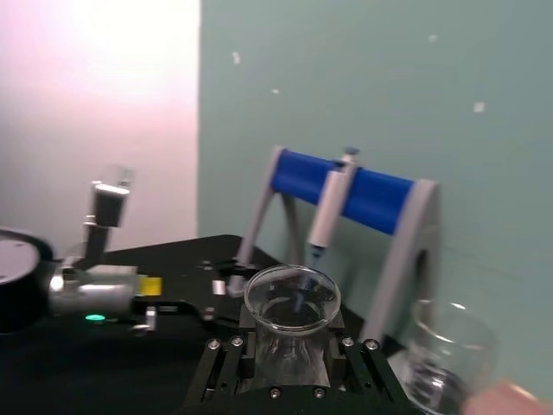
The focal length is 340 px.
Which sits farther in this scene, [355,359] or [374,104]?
[374,104]

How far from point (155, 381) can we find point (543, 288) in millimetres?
460

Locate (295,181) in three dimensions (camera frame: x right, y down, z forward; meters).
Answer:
(0.033, -0.041, 0.540)

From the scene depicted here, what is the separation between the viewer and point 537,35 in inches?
13.84

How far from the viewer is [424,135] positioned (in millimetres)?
463

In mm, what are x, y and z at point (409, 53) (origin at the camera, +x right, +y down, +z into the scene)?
(188, -214, 468)

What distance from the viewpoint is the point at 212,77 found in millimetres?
946

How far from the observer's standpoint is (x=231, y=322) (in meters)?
0.375

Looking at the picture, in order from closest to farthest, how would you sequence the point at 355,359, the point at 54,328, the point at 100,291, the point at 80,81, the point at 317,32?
the point at 355,359 → the point at 100,291 → the point at 54,328 → the point at 317,32 → the point at 80,81

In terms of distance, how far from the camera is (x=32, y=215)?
900 millimetres

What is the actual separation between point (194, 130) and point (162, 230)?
33.6 centimetres

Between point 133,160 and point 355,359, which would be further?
point 133,160

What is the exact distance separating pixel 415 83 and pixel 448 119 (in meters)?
0.073

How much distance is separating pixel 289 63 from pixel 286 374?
64.4cm

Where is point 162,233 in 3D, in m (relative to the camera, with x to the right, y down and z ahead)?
(-0.360, 0.085, 1.098)

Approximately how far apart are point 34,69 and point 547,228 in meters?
1.041

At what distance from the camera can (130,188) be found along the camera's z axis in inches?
39.56

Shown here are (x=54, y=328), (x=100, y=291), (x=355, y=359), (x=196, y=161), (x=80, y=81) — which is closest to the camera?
(x=355, y=359)

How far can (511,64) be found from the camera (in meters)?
0.371

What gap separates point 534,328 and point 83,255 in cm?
48.3

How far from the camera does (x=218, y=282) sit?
401 millimetres

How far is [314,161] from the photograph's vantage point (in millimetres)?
512

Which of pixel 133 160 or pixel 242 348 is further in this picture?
pixel 133 160
